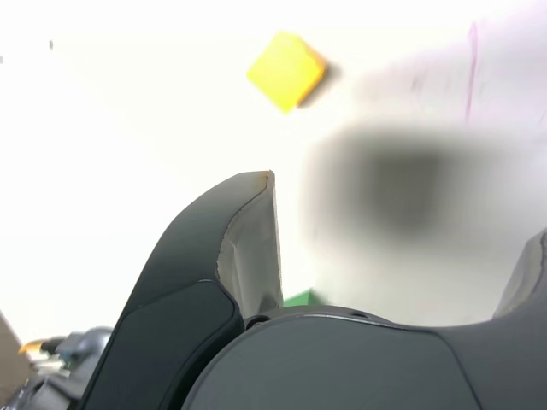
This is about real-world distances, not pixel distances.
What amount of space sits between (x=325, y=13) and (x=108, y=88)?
0.19m

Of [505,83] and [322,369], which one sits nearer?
[322,369]

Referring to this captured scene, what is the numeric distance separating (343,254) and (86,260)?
0.29 m

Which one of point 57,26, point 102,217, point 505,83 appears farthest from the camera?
point 102,217

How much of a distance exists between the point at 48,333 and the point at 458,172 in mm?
541

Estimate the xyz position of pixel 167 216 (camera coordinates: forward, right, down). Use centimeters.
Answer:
(33.4, -10.3, 1.1)

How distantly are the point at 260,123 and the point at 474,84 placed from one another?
15.9 cm

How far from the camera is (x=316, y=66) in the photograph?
229 mm

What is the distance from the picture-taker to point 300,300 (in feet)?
1.12

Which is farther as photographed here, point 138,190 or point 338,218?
point 138,190

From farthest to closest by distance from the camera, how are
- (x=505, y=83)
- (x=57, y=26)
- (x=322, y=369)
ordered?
(x=57, y=26) > (x=505, y=83) > (x=322, y=369)

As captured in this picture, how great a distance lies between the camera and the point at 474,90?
23.4cm

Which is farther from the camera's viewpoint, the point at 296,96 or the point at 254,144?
the point at 254,144

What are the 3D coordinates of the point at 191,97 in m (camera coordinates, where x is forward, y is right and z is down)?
(0.277, -0.066, -0.090)

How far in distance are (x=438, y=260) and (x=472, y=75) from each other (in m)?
0.15

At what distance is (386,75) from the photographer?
0.791ft

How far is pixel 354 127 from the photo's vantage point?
0.858 feet

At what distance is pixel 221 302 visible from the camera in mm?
70

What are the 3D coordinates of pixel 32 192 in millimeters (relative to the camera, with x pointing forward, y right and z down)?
(357, -258, -14)

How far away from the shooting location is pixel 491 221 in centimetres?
27.1

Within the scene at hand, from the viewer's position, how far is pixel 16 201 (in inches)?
14.44

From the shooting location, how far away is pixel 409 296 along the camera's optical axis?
319 mm

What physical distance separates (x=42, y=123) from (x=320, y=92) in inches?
10.44
